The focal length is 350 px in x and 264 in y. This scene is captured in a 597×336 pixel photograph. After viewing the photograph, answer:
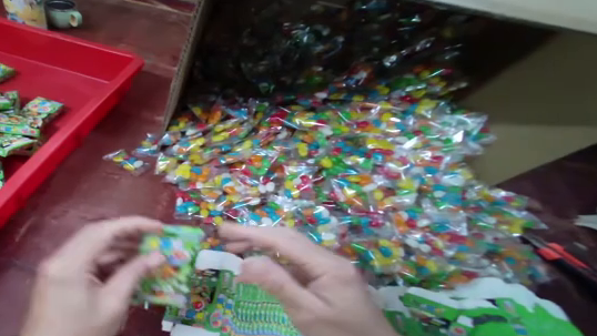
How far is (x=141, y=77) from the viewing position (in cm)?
55.9

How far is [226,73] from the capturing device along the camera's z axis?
2.023 feet

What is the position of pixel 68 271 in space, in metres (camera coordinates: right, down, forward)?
(-0.136, 0.085, 0.177)

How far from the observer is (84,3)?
2.249 ft

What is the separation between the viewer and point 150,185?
43.3 cm

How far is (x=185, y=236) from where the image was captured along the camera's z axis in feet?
0.830

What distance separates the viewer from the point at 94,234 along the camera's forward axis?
19.9cm

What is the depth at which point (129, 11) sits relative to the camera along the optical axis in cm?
72.3

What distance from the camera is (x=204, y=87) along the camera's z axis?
0.552 metres

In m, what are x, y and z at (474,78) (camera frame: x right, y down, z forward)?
(0.208, -0.151, 0.586)

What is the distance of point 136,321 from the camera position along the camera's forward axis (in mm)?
309
